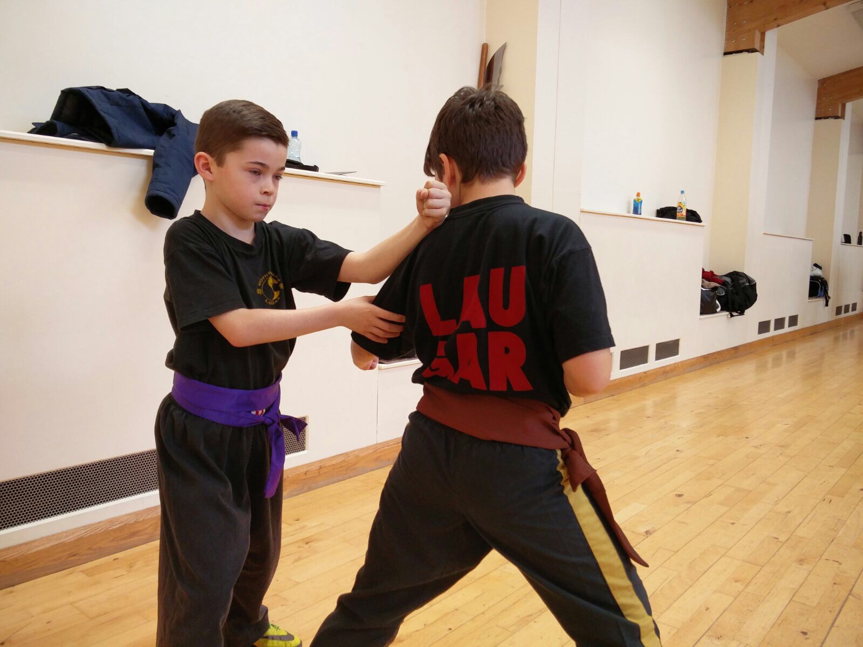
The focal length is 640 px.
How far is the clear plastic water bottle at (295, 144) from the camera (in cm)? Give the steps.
Opposite edges: (293, 130), (294, 161)
True size ≈ 12.2 cm
Apparent size = √((294 − 293)² + (161 − 130)²) = 31 px
Depth = focal length × true size ÷ apparent size = 640 × 12.2 ÷ 31 = 251.9 cm
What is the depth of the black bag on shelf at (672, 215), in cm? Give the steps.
Opposite edges: (655, 211), (700, 217)
True size ≈ 36.6 cm
Apparent size = √((700 − 655)² + (217 − 211)²) = 45 px
Depth = focal length × true size ÷ apparent size = 640 × 36.6 ÷ 45 = 520.5 cm
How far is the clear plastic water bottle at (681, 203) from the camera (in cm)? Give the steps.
Opposite edges: (683, 190), (681, 220)
True size ≈ 24.6 cm
Apparent size = √((683 − 681)² + (220 − 190)²) = 30 px
Depth = focal length × true size ÷ apparent size = 640 × 24.6 ÷ 30 = 524.8 cm
